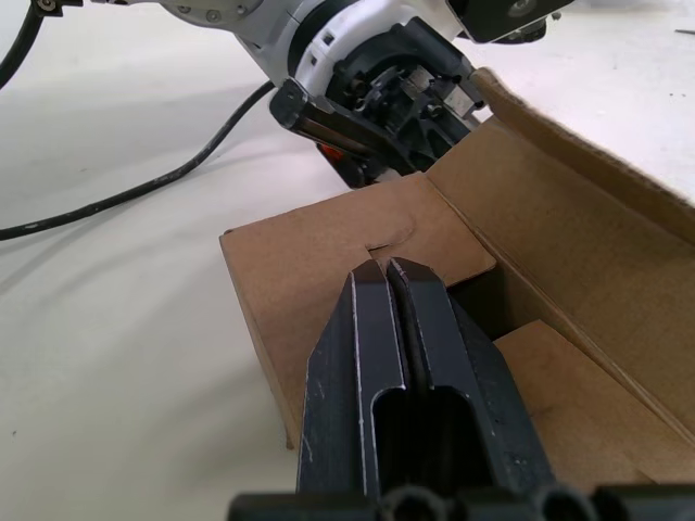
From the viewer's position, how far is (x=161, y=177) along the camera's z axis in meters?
0.212

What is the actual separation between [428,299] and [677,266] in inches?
1.84

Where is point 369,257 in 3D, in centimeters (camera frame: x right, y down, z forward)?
(0.6, -0.1, 11.1)

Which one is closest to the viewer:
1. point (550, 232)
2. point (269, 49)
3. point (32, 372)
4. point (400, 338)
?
point (400, 338)

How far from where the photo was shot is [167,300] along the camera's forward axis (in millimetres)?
163

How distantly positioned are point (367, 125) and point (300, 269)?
0.062 m

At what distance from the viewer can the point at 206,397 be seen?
5.31 inches

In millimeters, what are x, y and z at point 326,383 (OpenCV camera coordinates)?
(-3, 19, 66)

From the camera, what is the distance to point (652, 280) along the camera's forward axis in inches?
3.22

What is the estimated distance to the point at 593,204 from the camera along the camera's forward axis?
0.292 ft

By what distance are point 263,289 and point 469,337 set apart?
2.05 inches

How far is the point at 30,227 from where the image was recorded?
188 millimetres

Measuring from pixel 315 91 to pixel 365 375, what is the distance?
4.87 inches

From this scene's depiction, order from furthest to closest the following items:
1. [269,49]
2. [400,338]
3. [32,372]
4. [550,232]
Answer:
1. [269,49]
2. [32,372]
3. [550,232]
4. [400,338]

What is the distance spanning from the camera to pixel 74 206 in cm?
19.7

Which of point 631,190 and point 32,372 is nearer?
point 631,190

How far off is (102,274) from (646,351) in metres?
0.180

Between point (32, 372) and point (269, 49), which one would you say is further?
point (269, 49)

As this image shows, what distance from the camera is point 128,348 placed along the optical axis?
5.83 inches

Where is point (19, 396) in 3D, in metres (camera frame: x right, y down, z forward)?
(-0.105, 0.044, 0.136)

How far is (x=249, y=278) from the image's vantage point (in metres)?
0.105

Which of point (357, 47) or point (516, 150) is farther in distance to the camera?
point (357, 47)

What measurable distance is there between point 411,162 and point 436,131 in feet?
0.048
